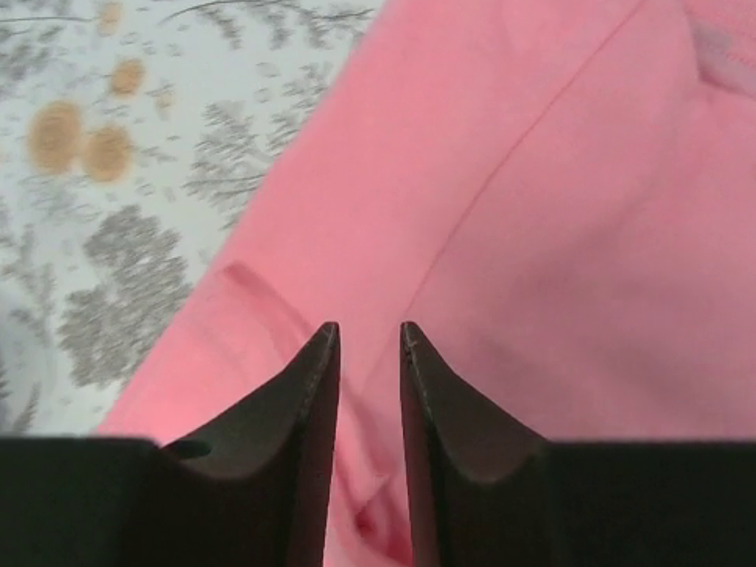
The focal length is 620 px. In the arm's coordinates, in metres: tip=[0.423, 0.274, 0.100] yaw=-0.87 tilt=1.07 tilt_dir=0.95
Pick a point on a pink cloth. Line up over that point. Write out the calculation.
Pink cloth: at (586, 160)
Going straight down, the gripper lands at: (458, 339)
Gap right in the image ≈ 0.045 m
Gap up in the image ≈ 0.060 m
Image right, in the arm's axes = (cos(yaw), sin(yaw)) = (cos(-0.87), sin(-0.87)) = (0.645, -0.764)
Image up, in the arm's axes = (-sin(yaw), cos(yaw)) = (0.764, 0.645)
Move = gap right · image right + gap up · image up = 0.045 · (0.645, -0.764) + 0.060 · (0.764, 0.645) = (0.075, 0.004) m
Goal = tip + move = (0.423, 0.274) + (0.075, 0.004) = (0.498, 0.278) m
Distance to move = √(0.075² + 0.004²) = 0.075 m
Lined up before moving (within 0.02 m)? 0.075 ≥ 0.02, so no
